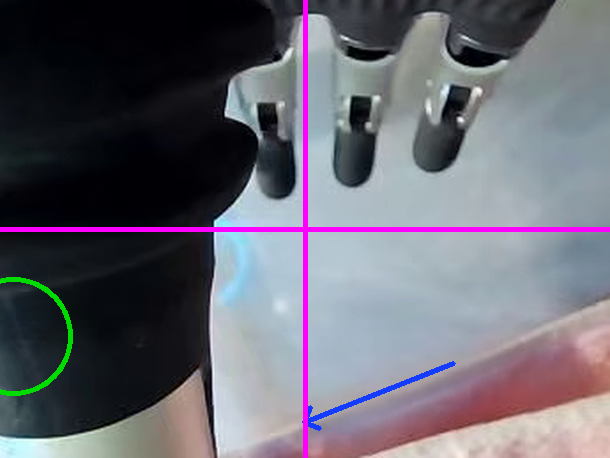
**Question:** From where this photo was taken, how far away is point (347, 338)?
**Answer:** Close to 23.9 cm.

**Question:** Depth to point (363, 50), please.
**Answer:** 13.1 cm from the camera.

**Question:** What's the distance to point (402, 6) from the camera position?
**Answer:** 9.3 cm, roughly.

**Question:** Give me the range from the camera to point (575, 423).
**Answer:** Roughly 19.7 cm from the viewpoint.

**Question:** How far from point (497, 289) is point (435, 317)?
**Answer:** Somewhere around 2.9 cm.

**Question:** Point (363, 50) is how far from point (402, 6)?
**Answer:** Around 3.9 cm, point to point.

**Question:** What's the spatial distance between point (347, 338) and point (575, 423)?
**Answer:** Somewhere around 9.8 cm.

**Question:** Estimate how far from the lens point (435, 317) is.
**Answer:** Roughly 22.6 cm.

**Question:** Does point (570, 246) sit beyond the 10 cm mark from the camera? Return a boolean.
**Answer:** True

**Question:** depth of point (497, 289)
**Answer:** 21.6 cm, roughly.

